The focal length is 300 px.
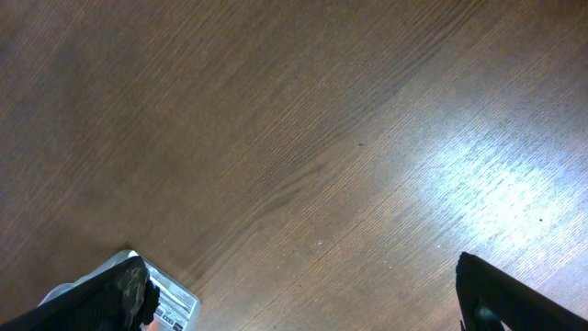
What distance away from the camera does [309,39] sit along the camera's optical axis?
296 mm

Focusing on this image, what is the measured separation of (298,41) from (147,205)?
0.24 metres

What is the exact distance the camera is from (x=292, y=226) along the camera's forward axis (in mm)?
331

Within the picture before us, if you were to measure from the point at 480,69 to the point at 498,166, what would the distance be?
106 mm

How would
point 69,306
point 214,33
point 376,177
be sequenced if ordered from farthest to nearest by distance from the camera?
point 376,177 → point 214,33 → point 69,306

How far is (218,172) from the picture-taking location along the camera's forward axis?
31.9 cm

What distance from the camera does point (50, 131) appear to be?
0.31 meters

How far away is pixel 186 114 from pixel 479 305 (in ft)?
0.96

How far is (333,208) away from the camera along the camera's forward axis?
0.33m

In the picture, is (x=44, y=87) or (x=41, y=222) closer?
(x=44, y=87)

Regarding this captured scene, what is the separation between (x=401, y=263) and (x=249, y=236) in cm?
17.6

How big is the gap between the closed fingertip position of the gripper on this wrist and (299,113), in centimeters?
23.1

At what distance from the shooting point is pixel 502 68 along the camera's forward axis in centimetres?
30.2

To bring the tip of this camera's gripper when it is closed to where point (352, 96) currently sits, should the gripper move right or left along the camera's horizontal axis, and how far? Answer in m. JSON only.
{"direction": "right", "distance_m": 0.063}

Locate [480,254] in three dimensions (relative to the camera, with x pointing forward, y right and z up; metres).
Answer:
(0.339, 0.217, -0.103)

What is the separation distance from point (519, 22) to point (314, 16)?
0.20 m

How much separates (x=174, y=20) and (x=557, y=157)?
1.396 ft

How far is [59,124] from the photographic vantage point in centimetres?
30.8

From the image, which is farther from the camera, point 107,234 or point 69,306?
point 107,234

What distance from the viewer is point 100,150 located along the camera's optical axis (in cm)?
31.3

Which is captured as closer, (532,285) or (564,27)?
(564,27)

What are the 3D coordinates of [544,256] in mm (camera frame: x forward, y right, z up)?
(340, 291, -106)

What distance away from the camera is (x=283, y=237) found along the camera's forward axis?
333 millimetres

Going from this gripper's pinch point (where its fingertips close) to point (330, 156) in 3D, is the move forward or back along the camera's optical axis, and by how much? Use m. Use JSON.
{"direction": "forward", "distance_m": 0.222}

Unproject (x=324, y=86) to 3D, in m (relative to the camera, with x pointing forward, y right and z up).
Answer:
(0.304, 0.034, 0.079)

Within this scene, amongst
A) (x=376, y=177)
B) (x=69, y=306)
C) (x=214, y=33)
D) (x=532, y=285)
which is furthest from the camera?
(x=532, y=285)

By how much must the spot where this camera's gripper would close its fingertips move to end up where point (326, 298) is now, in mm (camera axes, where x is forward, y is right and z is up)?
(253, 41, -122)
